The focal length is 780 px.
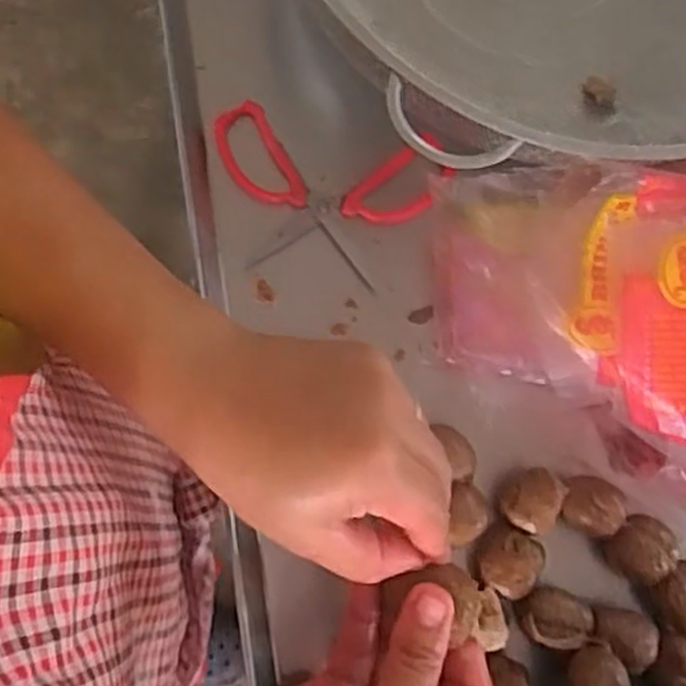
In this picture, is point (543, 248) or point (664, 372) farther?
point (543, 248)

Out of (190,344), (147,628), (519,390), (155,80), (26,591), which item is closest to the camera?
(26,591)

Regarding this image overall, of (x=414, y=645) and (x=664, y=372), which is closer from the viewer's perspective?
(x=414, y=645)

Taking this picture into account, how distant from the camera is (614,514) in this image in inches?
17.79

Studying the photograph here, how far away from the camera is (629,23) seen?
0.523 metres

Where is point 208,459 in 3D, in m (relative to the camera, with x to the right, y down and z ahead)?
(-0.049, 0.040, 0.293)

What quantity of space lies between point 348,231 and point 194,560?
0.228 meters

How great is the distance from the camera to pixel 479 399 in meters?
0.474

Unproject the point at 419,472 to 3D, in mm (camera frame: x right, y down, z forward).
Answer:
(27, 45, 298)

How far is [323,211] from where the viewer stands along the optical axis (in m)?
0.486

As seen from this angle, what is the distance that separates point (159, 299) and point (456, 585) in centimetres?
16.3

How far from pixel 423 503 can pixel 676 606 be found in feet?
0.752

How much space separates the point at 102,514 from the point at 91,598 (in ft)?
0.097

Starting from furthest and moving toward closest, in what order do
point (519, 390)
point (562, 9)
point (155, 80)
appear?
point (155, 80), point (562, 9), point (519, 390)

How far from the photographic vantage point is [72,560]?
0.939 ft

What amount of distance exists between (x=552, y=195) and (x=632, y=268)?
0.073 metres

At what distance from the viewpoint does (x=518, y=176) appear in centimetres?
45.9

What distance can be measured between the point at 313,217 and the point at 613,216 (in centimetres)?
17.7

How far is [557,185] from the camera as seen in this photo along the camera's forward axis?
45.9 centimetres

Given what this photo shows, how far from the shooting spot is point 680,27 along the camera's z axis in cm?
51.6

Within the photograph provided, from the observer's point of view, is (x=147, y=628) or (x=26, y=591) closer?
(x=26, y=591)

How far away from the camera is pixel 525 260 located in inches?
18.54

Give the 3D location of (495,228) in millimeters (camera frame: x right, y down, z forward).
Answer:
(92, -71, 471)
